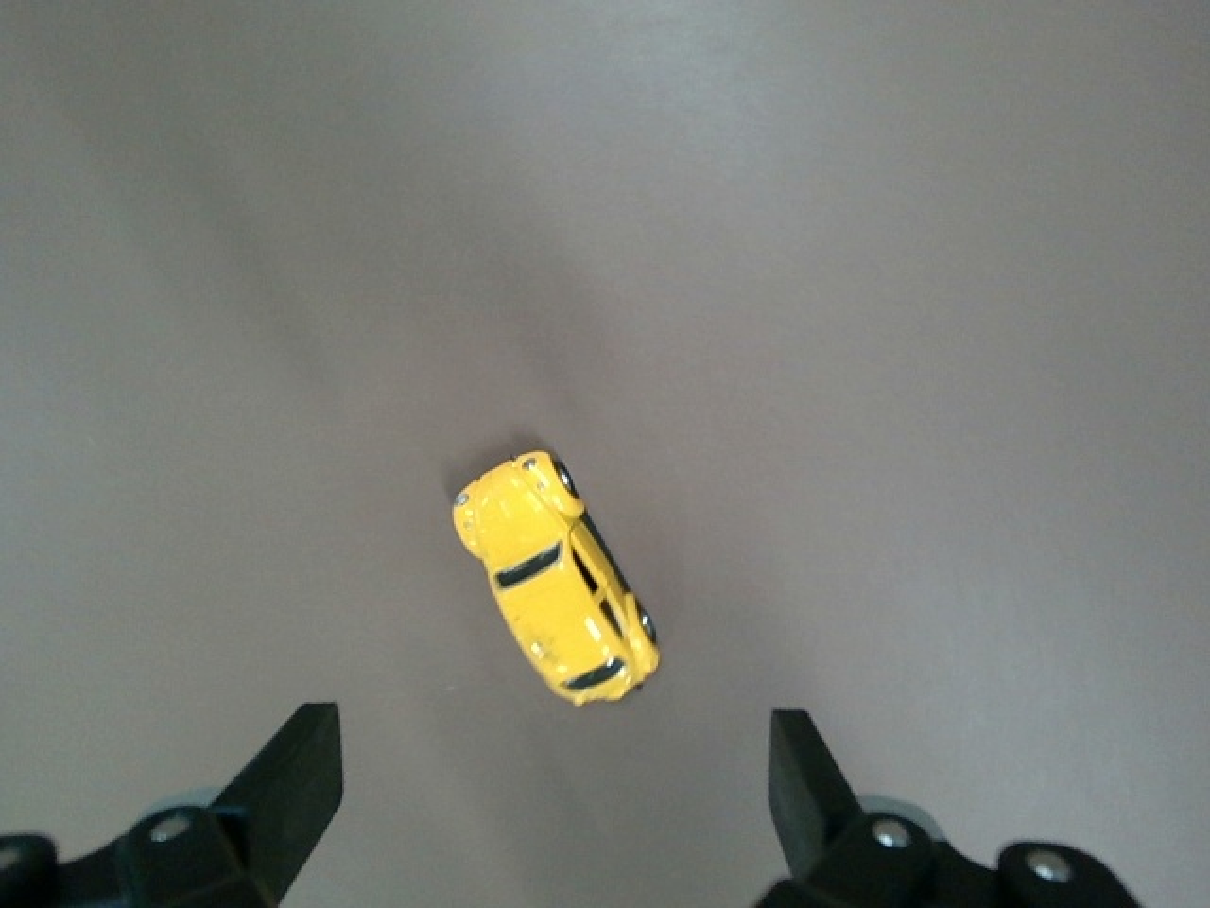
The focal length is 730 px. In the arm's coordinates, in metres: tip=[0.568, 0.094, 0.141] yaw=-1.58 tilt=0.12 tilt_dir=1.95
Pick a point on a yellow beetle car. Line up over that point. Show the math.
Yellow beetle car: at (570, 606)
Where the gripper would land: (616, 550)
Error right in the picture ≈ -0.014 m
Error up in the picture ≈ -0.013 m
Picture right, in the arm's axes = (cos(yaw), sin(yaw)) = (cos(-1.58), sin(-1.58)) = (-0.009, -1.000)
Picture up, in the arm's axes = (-sin(yaw), cos(yaw)) = (1.000, -0.009)
Move = error right × picture right + error up × picture up = -0.014 × (-0.009, -1.000) + (-0.013) × (1.000, -0.009) = (-0.013, 0.014) m
Goal = tip + move = (0.568, 0.094) + (-0.013, 0.014) = (0.555, 0.108) m
Distance to move = √((-0.013)² + 0.014²) = 0.019 m
Lined up before the move (within 0.02 m)? 0.019 < 0.02, so yes
